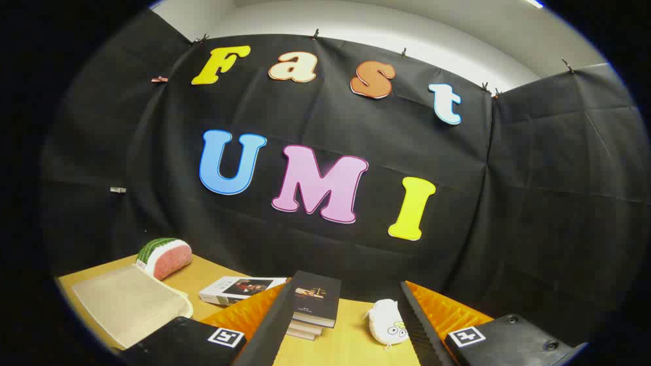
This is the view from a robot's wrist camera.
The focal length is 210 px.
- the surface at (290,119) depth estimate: 88.6 cm.
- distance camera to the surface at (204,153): 88.1 cm.
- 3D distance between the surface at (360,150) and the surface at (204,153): 71.0 cm.
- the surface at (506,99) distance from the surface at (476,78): 27.2 cm.
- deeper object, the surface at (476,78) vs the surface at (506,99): The surface at (476,78).
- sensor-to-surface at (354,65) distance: 91.1 cm.
